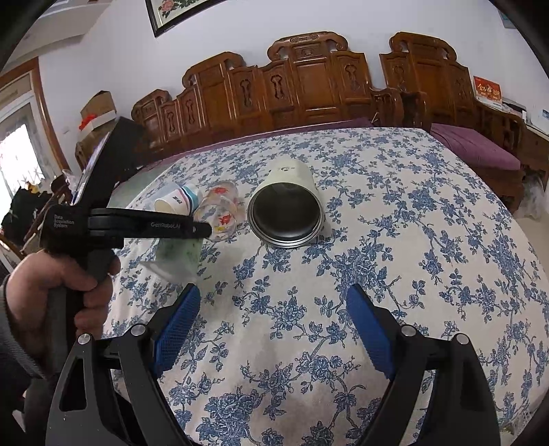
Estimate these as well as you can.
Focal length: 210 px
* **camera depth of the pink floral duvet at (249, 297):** can't see any pink floral duvet
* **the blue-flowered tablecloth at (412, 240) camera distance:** 23 cm
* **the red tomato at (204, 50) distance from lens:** red tomato not found
